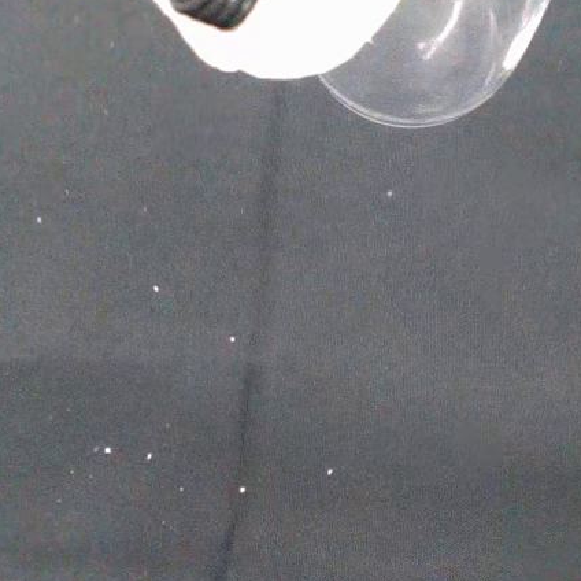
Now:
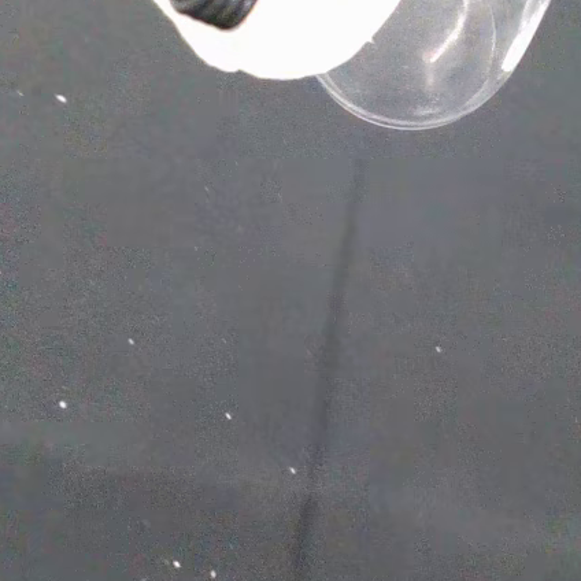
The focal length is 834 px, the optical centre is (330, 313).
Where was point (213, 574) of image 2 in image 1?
[149, 457]
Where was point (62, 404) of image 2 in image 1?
out of view
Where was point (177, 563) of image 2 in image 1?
[108, 450]
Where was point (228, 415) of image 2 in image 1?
[155, 288]
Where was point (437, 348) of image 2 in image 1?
[387, 191]
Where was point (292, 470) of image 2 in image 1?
[231, 338]
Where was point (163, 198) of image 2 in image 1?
[63, 62]
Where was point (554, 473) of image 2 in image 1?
[529, 310]
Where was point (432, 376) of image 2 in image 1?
[383, 221]
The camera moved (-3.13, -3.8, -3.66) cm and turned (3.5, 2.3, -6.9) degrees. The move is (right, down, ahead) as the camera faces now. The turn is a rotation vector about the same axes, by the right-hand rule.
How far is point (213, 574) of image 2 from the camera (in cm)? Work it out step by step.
Same point in image 1: (149, 457)
Lens distortion: small
Without the rotation = (149, 457) rotated by (-3.5, -2.3, 6.9) degrees = (92, 486)
Parallax in x = 92 − 213 = -121 px
Pixels from centre = 92 − 330 = -238 px
Depth = (focal length × move right − pixels from centre × move ahead) / parallax = (834 × (-3.13) − (-238) × (-3.66)) / (-121) = (-2610.42 − 871.08) / (-121) = -3481.5 / (-121) = 28.8 cm
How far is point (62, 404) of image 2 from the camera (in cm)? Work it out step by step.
Same point in image 1: out of view, so can't triangulate
Estimated depth ≈ 30.8 cm
